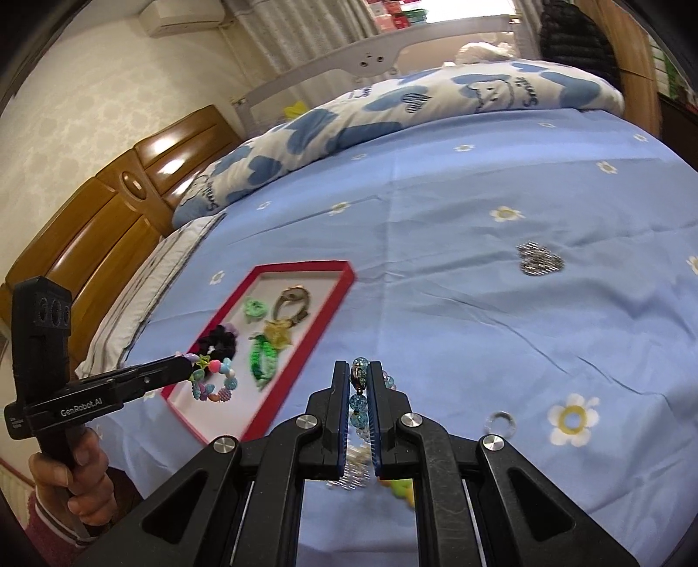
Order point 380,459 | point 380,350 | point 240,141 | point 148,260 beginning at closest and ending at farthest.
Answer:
point 380,459
point 380,350
point 148,260
point 240,141

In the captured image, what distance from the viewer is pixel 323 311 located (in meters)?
0.31

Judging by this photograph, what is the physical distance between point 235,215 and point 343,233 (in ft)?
1.87

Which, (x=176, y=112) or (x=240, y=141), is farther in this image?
(x=240, y=141)

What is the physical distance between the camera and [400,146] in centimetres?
66.3

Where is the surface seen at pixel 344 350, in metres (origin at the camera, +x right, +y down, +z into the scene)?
(-0.010, 0.055, 0.285)

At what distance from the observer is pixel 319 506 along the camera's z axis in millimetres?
171

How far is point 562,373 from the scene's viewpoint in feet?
0.55

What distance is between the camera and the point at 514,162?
16.23 inches

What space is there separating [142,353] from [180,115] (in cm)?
152.2

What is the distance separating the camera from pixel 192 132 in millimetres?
1158

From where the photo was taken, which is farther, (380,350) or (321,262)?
(321,262)

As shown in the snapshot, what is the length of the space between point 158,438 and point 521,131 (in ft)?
3.27

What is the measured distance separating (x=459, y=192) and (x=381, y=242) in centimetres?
16.7

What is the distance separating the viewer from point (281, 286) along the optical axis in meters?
0.43

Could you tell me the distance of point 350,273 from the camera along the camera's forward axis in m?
0.35

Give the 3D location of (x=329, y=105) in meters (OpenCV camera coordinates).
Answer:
(-0.096, -0.730, 0.818)

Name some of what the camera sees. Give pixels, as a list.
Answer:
- colourful bead bracelet [214,379]
- wooden headboard [87,227]
- small clear ring [500,422]
